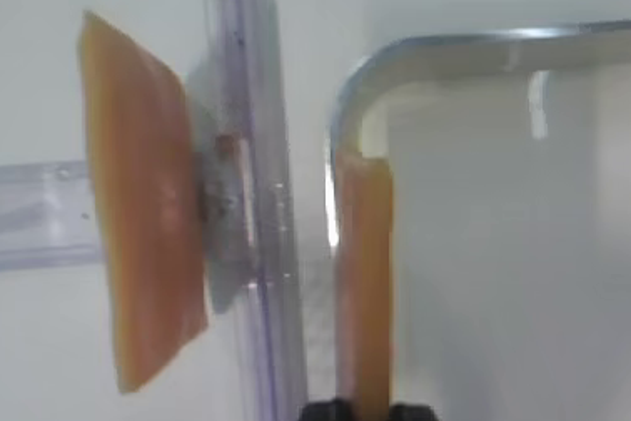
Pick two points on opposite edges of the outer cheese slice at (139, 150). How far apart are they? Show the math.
Actual size ≈ 8.0 cm
Opposite edges: (123, 34), (168, 360)
Size in the image = √((168 - 123)² + (360 - 34)²) = 329 px
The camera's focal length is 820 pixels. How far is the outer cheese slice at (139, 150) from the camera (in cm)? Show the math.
Distance = focal length · actual size / size in the image = 820 · 8.0 / 329 = 19.9 cm
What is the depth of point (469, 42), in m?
0.260
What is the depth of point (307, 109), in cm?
26.7
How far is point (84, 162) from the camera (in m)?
0.268
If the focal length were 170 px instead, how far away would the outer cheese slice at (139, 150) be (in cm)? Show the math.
Distance = focal length · actual size / size in the image = 170 · 8.0 / 329 = 4.1 cm
